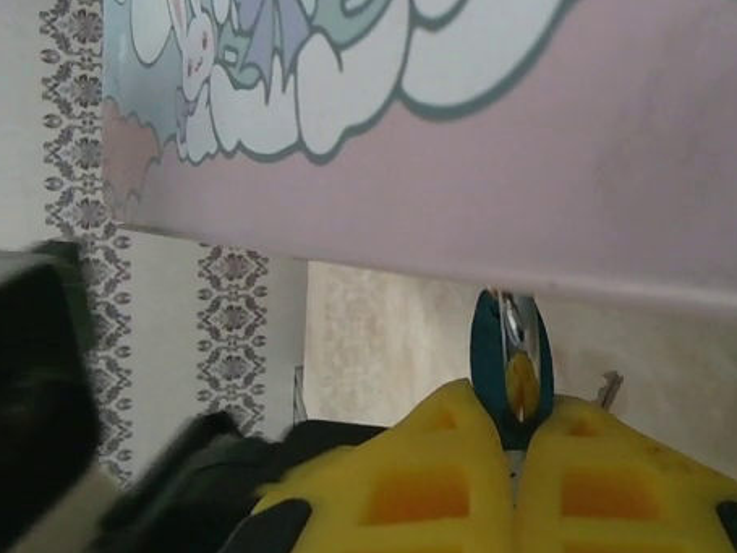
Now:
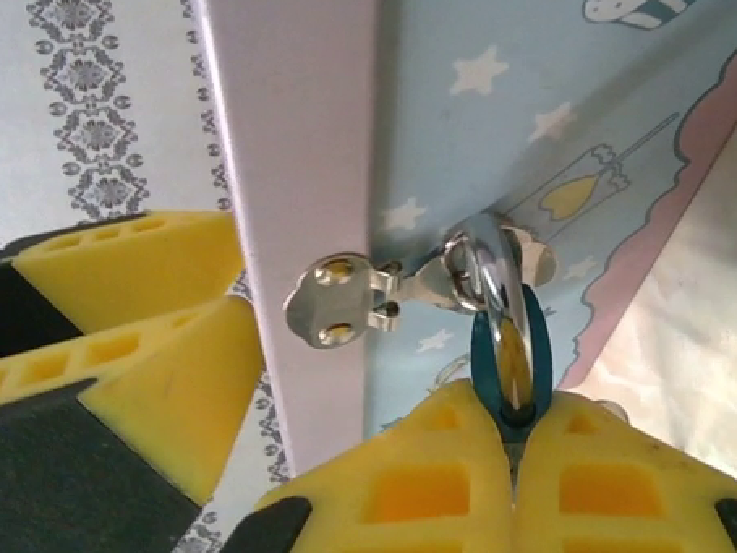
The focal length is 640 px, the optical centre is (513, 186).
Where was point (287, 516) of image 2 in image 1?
on the gripper
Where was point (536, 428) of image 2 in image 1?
on the gripper
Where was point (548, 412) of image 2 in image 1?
on the gripper
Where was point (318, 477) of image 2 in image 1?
on the gripper
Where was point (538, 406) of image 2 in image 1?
on the gripper
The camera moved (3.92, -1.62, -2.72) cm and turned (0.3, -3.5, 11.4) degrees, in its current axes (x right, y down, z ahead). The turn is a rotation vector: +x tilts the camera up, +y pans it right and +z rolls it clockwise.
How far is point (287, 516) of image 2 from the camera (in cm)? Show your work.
Match in image 1: it moves with the camera, so can't triangulate
Depth by eye ≈ 6.1 cm
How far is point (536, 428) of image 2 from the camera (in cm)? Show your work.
Match in image 1: it moves with the camera, so can't triangulate
Depth by eye ≈ 7.9 cm
